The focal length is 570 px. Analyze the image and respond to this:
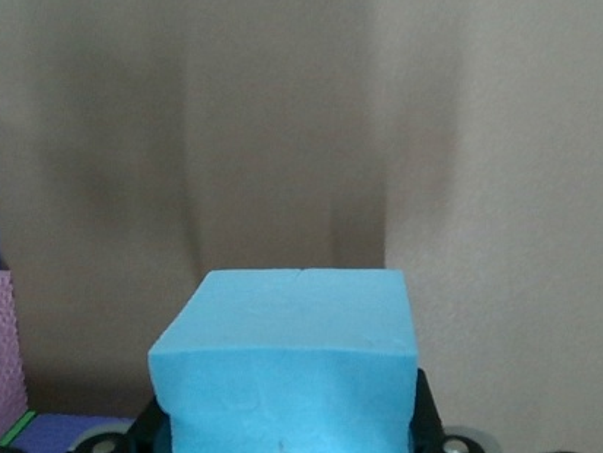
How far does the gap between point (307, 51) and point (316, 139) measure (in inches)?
1.17

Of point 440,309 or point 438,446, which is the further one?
point 440,309

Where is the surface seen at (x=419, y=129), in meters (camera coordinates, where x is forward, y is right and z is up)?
(0.192, 0.041, 0.033)

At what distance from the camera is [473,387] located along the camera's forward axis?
0.216 metres

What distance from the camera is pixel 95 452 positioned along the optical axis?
0.388 ft

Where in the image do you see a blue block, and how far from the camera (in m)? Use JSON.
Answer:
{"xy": [286, 406], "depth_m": 0.129}

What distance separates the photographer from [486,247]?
0.201 meters

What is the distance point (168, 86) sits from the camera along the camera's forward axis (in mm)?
196

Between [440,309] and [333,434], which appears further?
[440,309]

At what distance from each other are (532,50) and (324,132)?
0.074m

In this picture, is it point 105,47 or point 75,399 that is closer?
point 105,47

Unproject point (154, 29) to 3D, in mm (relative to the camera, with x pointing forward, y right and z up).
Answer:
(192, -50, 67)

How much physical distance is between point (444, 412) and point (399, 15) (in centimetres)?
14.9

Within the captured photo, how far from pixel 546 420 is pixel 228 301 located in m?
0.143

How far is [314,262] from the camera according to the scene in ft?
0.684

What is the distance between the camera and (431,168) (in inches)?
7.68

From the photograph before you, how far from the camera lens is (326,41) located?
0.614 feet

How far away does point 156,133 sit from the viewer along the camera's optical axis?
20.1 centimetres
